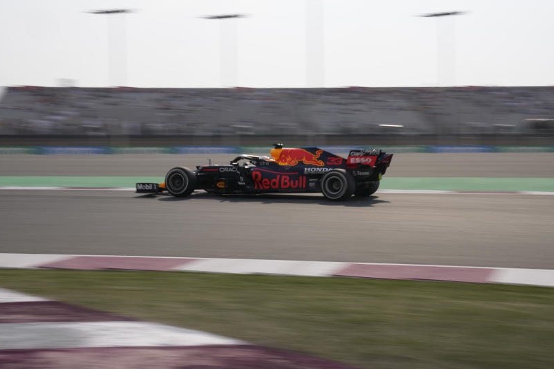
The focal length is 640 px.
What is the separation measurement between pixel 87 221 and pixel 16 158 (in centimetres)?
2016

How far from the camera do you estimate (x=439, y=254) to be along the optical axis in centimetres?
725

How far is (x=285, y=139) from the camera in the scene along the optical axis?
1392 inches

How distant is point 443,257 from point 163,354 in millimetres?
4350

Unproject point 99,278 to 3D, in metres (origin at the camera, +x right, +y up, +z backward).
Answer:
(-1.62, -0.86, -5.86)

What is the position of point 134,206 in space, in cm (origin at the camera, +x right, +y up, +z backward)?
(-265, -41, -1185)

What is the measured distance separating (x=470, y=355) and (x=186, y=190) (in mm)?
10138

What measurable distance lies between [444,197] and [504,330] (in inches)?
363

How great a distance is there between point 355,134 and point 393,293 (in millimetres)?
31545

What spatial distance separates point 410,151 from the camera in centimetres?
3182

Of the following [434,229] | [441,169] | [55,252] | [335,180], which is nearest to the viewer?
[55,252]

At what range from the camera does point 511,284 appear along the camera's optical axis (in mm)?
5769

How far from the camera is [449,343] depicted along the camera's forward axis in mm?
3749

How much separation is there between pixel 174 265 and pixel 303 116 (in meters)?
42.5

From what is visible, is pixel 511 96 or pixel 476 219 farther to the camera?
pixel 511 96

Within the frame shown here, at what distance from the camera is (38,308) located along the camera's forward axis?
4.55 metres

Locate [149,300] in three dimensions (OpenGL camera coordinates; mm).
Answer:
(-972, -888, -4889)

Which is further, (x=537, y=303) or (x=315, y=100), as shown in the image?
(x=315, y=100)

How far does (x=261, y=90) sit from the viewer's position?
2043 inches

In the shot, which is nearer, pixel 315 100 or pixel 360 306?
pixel 360 306

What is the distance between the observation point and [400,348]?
12.1 ft

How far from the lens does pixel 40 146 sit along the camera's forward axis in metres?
35.2

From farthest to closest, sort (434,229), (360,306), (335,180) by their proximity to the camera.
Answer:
(335,180) → (434,229) → (360,306)
